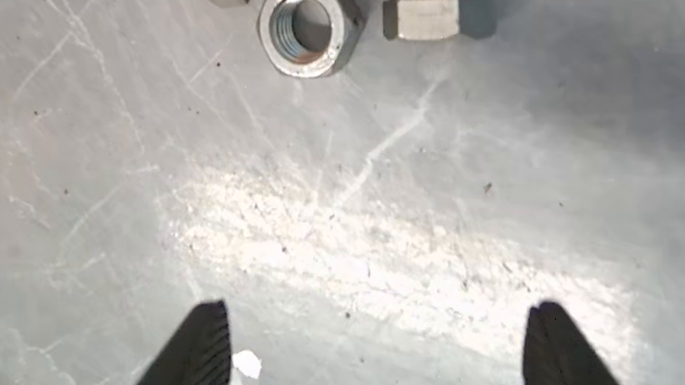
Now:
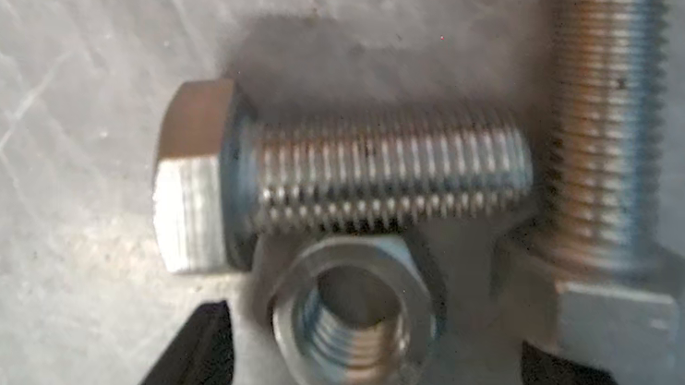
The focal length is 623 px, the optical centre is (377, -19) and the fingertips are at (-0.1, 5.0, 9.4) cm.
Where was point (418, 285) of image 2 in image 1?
[339, 10]
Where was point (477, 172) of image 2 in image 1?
out of view
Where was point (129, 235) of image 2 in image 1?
[188, 7]
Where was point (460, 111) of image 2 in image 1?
out of view
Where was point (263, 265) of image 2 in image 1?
[256, 2]
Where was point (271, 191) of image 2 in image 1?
out of view
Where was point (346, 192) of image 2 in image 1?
out of view
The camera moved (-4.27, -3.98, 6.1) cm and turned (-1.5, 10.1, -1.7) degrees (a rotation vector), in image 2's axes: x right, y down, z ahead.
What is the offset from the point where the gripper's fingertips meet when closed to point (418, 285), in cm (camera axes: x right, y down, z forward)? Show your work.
Match in image 1: (339, 10)
Lens distortion: small
With the camera's turn undone = (339, 10) rotated by (1.5, -10.1, 1.7) degrees = (226, -9)
Shift in y = -9 - 285 = -294 px
Pixels from centre = -9 - (-19) = 10 px
Depth = (focal length × move down - pixels from centre × move ahead) / shift = (623 × (-3.98) - 10 × 6.1) / (-294) = (-2479.54 - 61) / (-294) = -2540.54 / (-294) = 8.6 cm
Right of the camera ≈ 0.6 cm
Down from the camera ≈ 4.0 cm
Offset = (right, down, depth) - fingertips = (0.6, 4.0, 8.6) - (-0.1, 5.0, 9.4) = (0.7, -1.0, -0.8) cm
Between the fingers? maybe
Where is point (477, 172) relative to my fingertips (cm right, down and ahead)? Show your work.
Match in image 1: out of view, so can't triangulate
Depth by eye ≈ 8.4 cm
Right of the camera ≈ 1.4 cm
Down from the camera ≈ 2.4 cm
Offset = (right, down, depth) - fingertips = (1.4, 2.4, 8.4) - (-0.1, 5.0, 9.4) = (1.5, -2.6, -1.0) cm
Between the fingers? no
